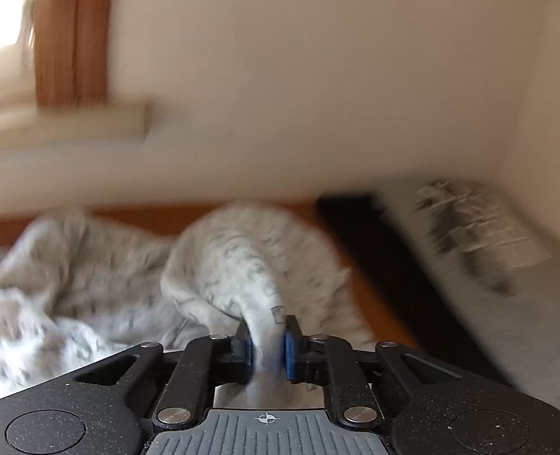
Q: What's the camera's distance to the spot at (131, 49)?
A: The camera is 8.2 inches from the spot at (131, 49).
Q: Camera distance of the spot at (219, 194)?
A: About 12.4 inches from the camera.
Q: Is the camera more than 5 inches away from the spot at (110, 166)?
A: yes
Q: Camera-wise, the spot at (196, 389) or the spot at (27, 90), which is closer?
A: That would be the spot at (196, 389).
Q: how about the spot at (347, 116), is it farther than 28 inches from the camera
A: no
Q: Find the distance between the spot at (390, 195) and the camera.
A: Approximately 14.1 inches.
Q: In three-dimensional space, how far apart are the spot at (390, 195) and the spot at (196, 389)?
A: Somewhere around 13.3 inches.
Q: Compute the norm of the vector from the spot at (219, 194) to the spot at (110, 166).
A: Approximately 4.4 inches.
